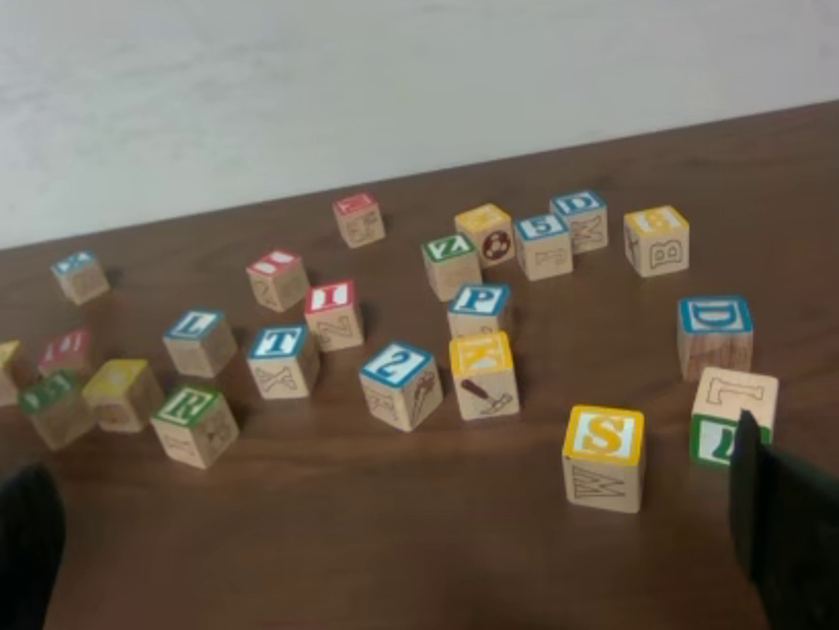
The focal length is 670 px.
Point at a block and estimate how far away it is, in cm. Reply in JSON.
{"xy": [606, 429], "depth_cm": 27.8}
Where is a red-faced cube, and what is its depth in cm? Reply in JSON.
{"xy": [333, 315], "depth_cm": 40.2}
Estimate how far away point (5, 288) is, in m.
0.61
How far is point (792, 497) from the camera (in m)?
0.08
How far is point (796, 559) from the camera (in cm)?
8.2
